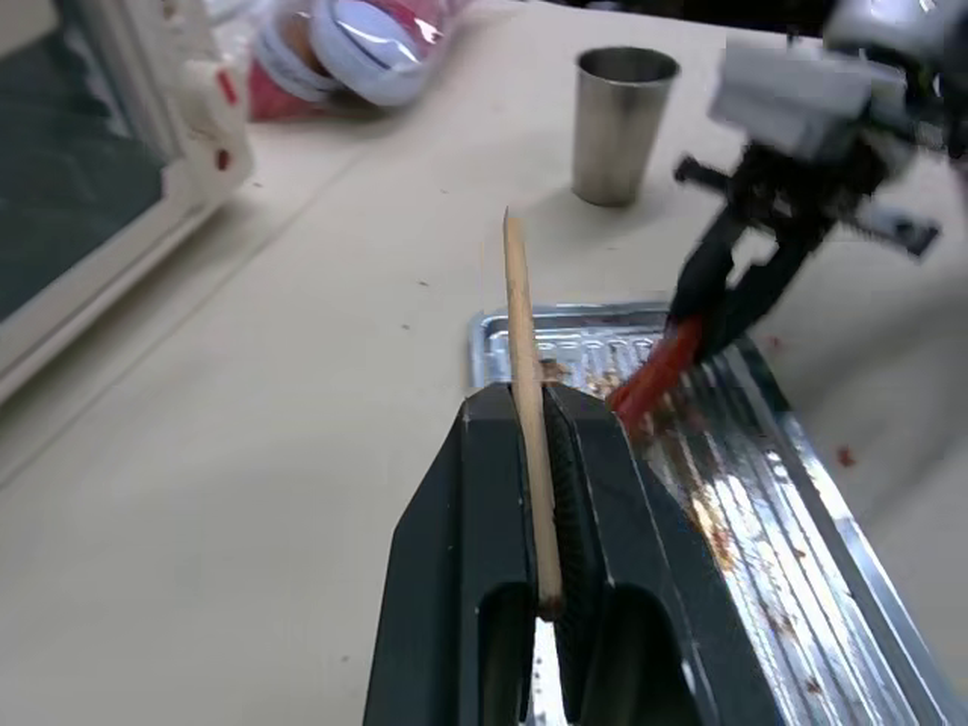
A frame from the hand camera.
For a 1in opening, is the cup at (x=637, y=94) narrow enough?
1. Yes
2. No
=> 2. No
How long is the cup at (x=637, y=94), measured along its longest visible side?
1. 5.9in
2. 2.5in
3. 3.9in
=> 3. 3.9in
The tray at (x=844, y=658) is how far from the camera?
1. 7.5in
2. 5.2in
=> 1. 7.5in
Which one's nearer, the cup at (x=637, y=94) or the wooden skewer at (x=525, y=369)?
1. the cup
2. the wooden skewer
=> 2. the wooden skewer
The wooden skewer at (x=525, y=369) to the cup at (x=637, y=94), how far?
1. 11.9in
2. 21.5in
=> 1. 11.9in
